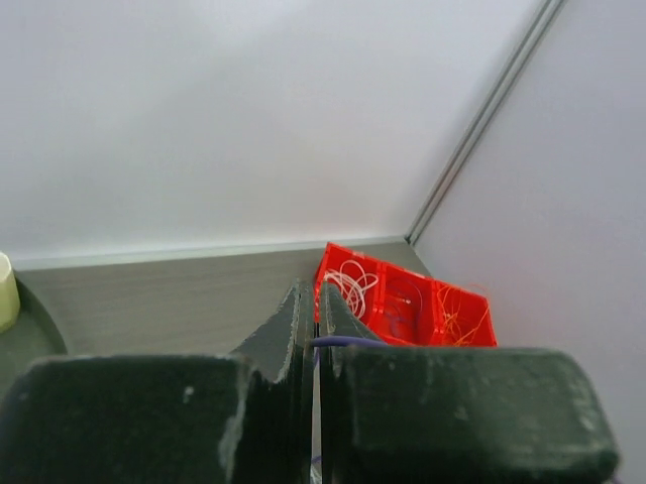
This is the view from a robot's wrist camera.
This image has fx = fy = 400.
Which one is more in the foreground, the surface at (419, 311) or the surface at (47, 43)? Answer: The surface at (47, 43)
Which one is more in the foreground, the surface at (8, 166) or the surface at (106, 228)? Answer: The surface at (8, 166)
Which one is more in the foreground, the surface at (348, 157) or the surface at (150, 76)? Answer: The surface at (150, 76)
What's the distance from my viewpoint to the surface at (101, 167) in cm? Answer: 61.7 centimeters
Using depth, how far is the surface at (8, 166) from the surface at (101, 167) in cm? Answer: 11.7 centimeters
